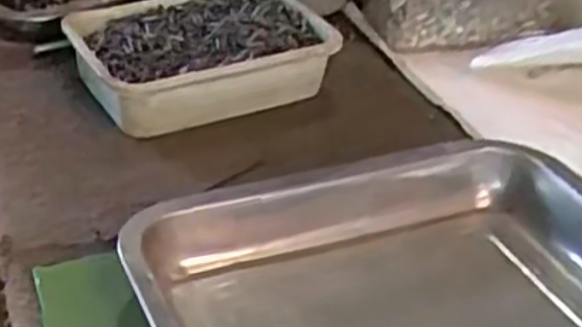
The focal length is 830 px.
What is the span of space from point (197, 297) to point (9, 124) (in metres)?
0.234

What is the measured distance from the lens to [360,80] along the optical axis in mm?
648

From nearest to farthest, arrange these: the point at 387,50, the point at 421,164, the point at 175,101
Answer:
the point at 421,164, the point at 175,101, the point at 387,50

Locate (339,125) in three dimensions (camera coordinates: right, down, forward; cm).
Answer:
(3.3, -2.6, 60.7)

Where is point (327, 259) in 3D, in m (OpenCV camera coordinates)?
(0.020, 0.053, 0.461)

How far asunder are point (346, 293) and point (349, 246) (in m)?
0.034

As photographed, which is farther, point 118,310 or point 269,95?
point 269,95

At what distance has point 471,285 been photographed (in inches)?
18.00

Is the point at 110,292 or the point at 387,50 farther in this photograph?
the point at 387,50

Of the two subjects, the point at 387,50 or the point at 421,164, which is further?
the point at 387,50

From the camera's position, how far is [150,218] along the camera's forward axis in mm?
417

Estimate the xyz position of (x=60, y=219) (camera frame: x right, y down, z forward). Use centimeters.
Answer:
(-13.7, 3.3, 48.3)

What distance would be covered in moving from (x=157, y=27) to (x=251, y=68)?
0.085m

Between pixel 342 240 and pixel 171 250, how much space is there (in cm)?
10.3

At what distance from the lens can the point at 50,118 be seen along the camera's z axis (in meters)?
0.573

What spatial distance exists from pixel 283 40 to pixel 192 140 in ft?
0.310

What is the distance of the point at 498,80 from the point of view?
62.9 cm

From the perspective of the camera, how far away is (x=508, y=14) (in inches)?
26.68

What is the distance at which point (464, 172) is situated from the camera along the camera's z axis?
1.630 feet

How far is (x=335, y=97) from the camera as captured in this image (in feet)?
2.061

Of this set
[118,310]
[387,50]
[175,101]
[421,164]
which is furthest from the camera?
[387,50]

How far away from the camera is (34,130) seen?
564mm

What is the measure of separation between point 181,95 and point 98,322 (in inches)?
7.68
